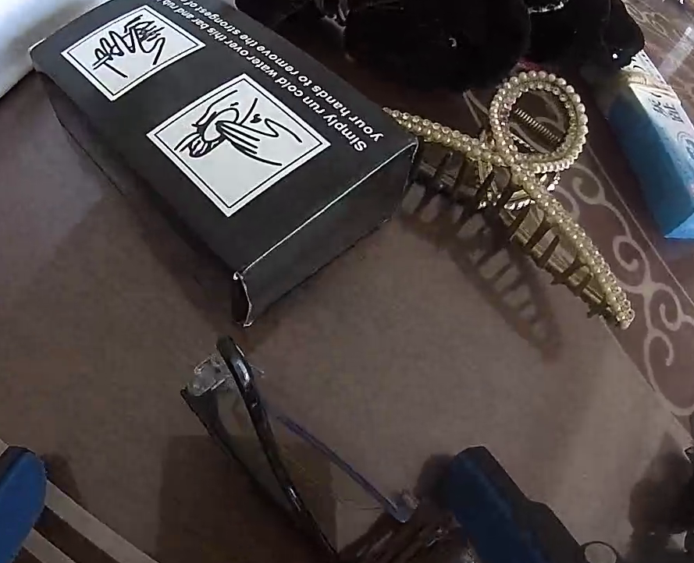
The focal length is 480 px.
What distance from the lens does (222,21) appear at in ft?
0.37

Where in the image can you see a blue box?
(670, 157)

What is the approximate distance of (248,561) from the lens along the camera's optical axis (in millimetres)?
90

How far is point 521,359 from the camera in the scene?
0.12m

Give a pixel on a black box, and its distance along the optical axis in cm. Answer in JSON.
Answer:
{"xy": [225, 141], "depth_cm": 9.7}

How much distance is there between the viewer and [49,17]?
137 millimetres

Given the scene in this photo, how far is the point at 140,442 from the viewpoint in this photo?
0.10 m

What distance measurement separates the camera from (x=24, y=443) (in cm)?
8.9

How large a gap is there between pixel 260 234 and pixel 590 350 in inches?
4.00

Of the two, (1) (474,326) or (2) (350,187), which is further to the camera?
(1) (474,326)

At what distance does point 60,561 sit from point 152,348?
5.6cm

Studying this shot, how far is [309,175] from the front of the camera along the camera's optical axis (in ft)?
0.32

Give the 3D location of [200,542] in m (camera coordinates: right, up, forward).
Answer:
(-0.030, -0.057, 0.090)

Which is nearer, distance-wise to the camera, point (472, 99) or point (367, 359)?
point (367, 359)

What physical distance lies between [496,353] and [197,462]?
7.9 cm

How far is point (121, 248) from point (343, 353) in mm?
62

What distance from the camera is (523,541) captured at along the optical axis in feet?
0.24

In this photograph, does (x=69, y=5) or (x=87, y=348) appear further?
(x=69, y=5)

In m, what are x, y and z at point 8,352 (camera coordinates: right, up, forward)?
(-0.082, -0.017, 0.096)
